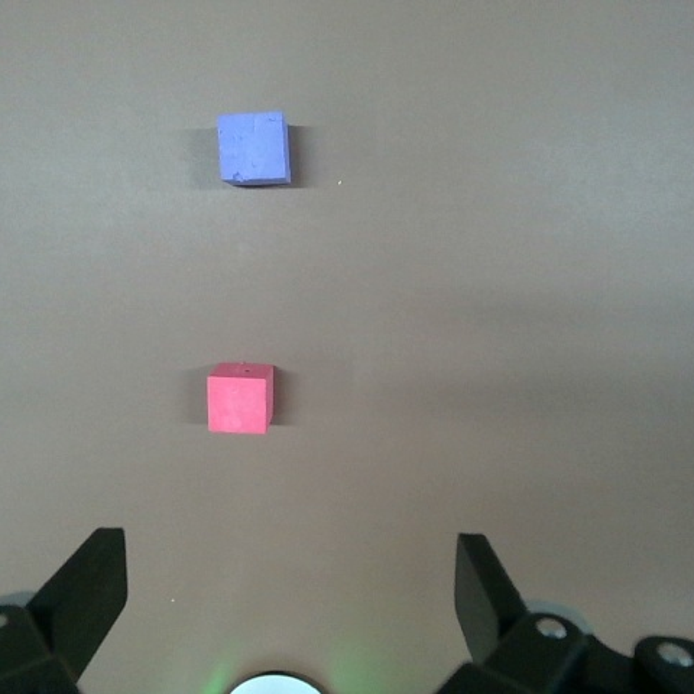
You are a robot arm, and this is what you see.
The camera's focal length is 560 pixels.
Input: How wide does the purple-blue cube at pixel <252, 149> measure? A rough figure will do.
Output: 0.07m.
Input: How far off is the purple-blue cube at pixel <252, 149> from whoever took this picture? A rough figure will do.
Output: 0.52m.
Input: What's the z-distance of the pinkish-red cube at pixel <240, 399> from the camera? A rough figure will do.
Output: 0.57m.
